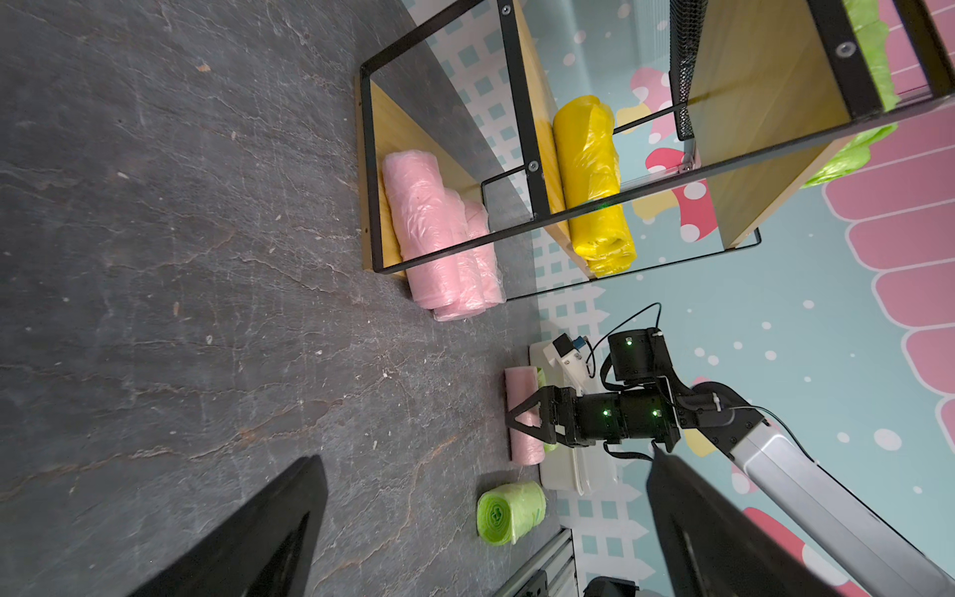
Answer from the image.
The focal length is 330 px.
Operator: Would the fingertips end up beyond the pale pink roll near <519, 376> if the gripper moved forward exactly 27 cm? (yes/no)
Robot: no
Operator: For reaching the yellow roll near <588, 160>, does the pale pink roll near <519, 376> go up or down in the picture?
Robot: up
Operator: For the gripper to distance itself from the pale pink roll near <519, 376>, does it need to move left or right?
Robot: left
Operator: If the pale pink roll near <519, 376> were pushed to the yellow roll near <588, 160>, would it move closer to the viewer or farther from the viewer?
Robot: closer
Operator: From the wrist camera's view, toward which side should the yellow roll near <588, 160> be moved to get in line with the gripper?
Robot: left
